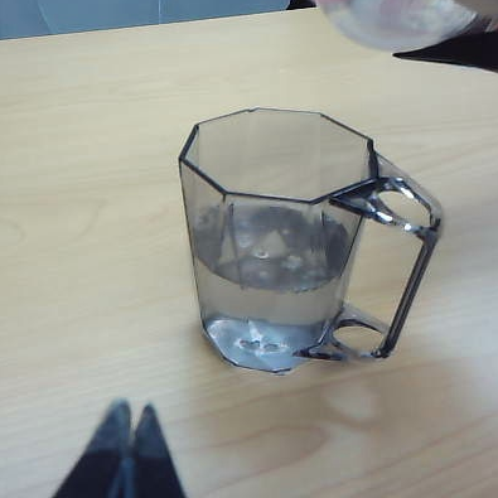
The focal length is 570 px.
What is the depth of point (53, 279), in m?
0.324
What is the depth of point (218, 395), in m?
0.258
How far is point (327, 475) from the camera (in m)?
0.226
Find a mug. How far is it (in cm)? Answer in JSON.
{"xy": [281, 183], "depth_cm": 27.6}
